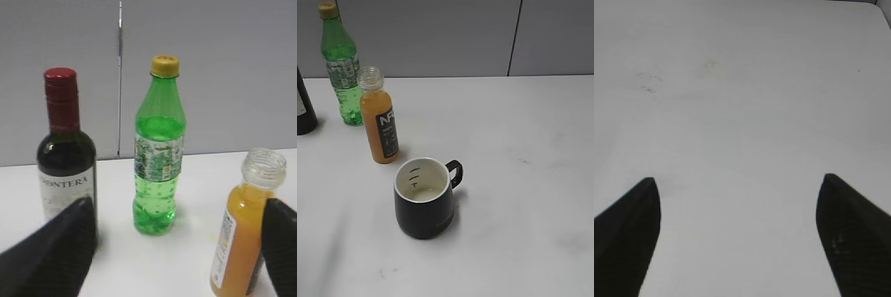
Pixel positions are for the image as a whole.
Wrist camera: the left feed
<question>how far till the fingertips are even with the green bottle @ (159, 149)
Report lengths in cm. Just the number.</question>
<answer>23.2</answer>
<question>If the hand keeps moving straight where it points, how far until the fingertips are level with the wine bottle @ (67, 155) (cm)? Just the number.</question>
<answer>19.6</answer>
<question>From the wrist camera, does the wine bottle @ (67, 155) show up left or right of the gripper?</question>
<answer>left</answer>
